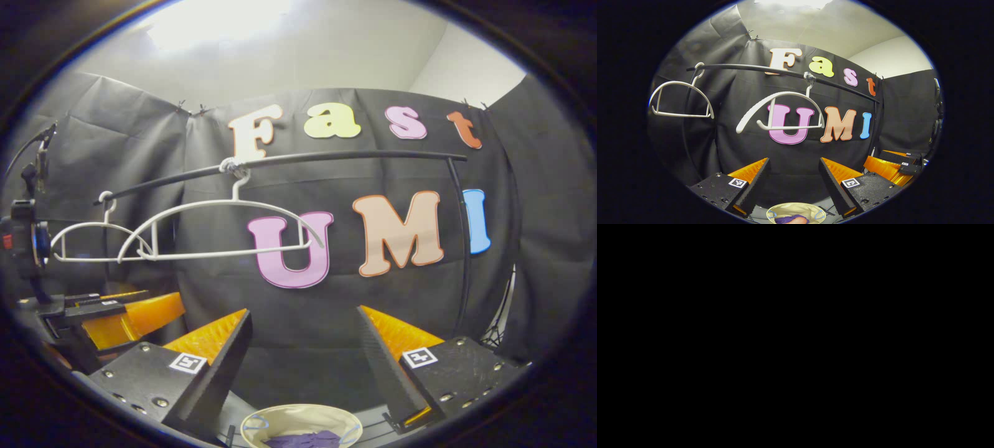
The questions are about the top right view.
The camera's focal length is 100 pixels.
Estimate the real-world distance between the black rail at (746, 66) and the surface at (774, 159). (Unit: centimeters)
About 59cm
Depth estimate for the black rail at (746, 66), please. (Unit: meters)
About 0.21m
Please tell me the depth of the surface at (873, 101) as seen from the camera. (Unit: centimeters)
About 40cm
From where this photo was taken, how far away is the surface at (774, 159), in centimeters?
About 57cm
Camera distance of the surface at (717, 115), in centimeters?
About 46cm
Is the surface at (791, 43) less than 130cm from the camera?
Yes
